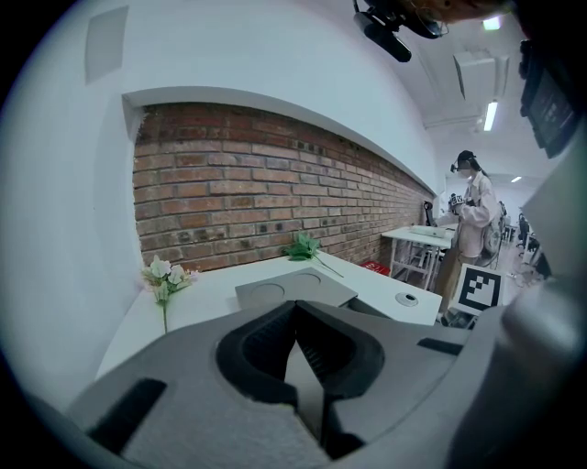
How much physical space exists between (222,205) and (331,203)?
589 mm

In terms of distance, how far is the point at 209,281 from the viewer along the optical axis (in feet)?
1.400

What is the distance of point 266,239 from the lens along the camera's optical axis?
617 millimetres

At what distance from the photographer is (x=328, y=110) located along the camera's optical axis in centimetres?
51.3

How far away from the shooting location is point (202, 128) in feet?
1.331

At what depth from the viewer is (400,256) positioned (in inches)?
45.64

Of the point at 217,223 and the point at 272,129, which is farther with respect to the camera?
the point at 272,129

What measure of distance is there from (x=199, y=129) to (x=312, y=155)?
1.789 ft

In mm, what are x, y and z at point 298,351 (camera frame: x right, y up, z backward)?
(11, -211, -202)

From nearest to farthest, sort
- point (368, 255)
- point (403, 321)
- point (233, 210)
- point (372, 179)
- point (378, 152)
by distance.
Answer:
point (403, 321)
point (233, 210)
point (378, 152)
point (372, 179)
point (368, 255)

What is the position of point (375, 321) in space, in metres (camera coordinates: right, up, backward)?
(0.047, -0.049, -0.063)

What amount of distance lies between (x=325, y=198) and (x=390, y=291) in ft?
1.875

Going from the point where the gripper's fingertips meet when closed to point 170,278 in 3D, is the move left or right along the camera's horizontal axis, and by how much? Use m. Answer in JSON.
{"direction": "left", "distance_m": 0.378}

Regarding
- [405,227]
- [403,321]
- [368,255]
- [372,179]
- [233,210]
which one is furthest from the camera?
[405,227]

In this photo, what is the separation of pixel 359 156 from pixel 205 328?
1.169 m

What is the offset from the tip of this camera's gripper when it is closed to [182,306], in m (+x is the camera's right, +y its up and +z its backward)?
(-0.307, -0.145, -0.179)

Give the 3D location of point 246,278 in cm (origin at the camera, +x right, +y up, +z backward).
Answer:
(-16.4, -16.0, -46.6)

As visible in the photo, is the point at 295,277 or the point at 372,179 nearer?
the point at 295,277

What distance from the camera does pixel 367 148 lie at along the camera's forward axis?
2.776 ft

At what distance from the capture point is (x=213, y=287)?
0.399 meters

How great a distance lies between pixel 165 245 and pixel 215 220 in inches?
8.53

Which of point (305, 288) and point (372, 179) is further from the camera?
point (372, 179)

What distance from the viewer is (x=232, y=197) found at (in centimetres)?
51.8

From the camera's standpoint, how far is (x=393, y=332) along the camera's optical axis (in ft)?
0.155

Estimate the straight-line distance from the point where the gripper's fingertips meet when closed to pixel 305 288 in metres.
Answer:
0.227

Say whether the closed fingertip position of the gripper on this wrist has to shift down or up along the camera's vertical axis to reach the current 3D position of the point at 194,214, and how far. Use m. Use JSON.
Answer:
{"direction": "up", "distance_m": 0.123}

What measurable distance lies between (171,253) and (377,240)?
56.60 inches
